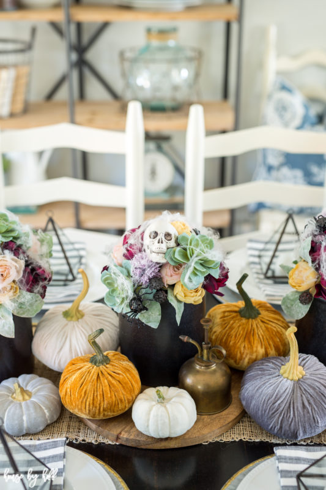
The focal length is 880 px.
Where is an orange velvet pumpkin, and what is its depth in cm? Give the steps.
Pixel: (248, 330)
Opposite edges: (208, 313), (288, 348)
Apparent size = sqrt((288 - 208)**2 + (348 - 313)**2) = 87 px
Physical size ~ 14.7 cm
Depth = focal length * physical size / apparent size = 880 * 14.7 / 87 = 148.7 cm
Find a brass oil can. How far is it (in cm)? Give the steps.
Pixel: (207, 375)
Opposite edges: (200, 320), (211, 413)
Apparent size = sqrt((211 - 200)**2 + (413 - 320)**2) = 94 px
Physical size ~ 14.6 cm
Depth = focal length * physical size / apparent size = 880 * 14.6 / 94 = 136.7 cm
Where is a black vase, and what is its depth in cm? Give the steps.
Pixel: (161, 343)
Opposite edges: (134, 365), (204, 309)
Apparent size = sqrt((204 - 134)**2 + (365 - 309)**2) = 90 px
Physical size ~ 14.4 cm
Depth = focal length * physical size / apparent size = 880 * 14.4 / 90 = 140.8 cm
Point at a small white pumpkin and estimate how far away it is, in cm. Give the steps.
Pixel: (73, 331)
Opposite edges: (33, 353), (111, 309)
Apparent size = sqrt((111 - 33)**2 + (353 - 309)**2) = 90 px
Physical size ~ 15.0 cm
Depth = focal length * physical size / apparent size = 880 * 15.0 / 90 = 146.7 cm
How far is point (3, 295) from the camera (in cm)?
137.0
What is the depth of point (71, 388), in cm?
134.6
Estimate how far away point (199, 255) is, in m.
1.340
